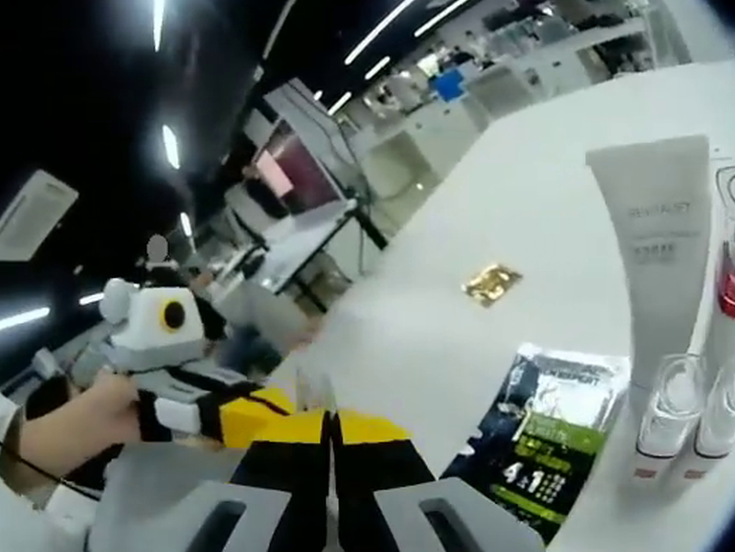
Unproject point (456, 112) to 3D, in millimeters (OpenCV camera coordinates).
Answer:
(799, -1394, 2220)

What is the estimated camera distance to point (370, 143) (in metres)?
3.33

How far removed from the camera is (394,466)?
6.9 cm

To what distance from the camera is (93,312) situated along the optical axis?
10.779 ft

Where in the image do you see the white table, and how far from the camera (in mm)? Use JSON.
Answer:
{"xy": [508, 222], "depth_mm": 445}

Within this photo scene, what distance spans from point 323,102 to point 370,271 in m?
4.87

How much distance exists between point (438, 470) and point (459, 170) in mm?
772

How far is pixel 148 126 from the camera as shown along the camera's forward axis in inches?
85.78

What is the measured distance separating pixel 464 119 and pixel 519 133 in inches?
71.49

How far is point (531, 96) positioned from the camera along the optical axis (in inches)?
55.31

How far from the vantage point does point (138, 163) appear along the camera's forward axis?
2.52 m

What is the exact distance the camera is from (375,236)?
843mm

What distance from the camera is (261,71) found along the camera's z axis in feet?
1.25

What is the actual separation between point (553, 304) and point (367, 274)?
0.43 m

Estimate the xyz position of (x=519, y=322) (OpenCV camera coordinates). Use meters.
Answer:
(0.166, 0.049, 0.291)

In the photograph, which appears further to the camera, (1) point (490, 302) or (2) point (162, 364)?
(1) point (490, 302)

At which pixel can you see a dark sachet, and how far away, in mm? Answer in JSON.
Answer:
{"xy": [542, 434], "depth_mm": 181}

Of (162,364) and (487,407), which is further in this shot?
(487,407)

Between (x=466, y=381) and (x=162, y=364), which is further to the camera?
(x=466, y=381)
